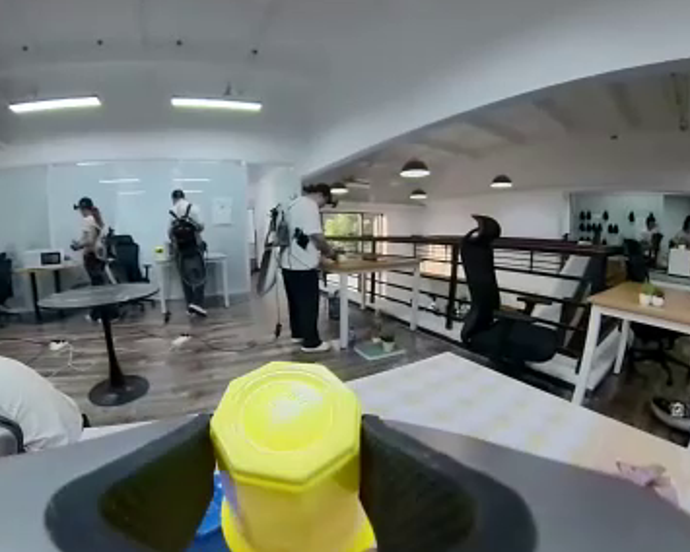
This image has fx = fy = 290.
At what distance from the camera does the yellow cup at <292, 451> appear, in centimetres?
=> 7.6cm.
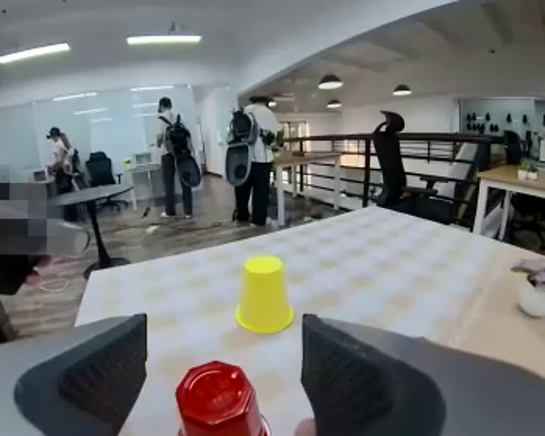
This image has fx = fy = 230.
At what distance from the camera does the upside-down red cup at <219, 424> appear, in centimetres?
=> 10.8cm.
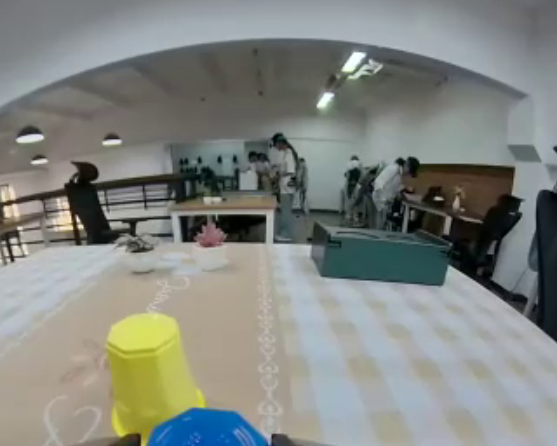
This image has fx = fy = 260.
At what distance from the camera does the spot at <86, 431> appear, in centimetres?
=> 11.4cm.
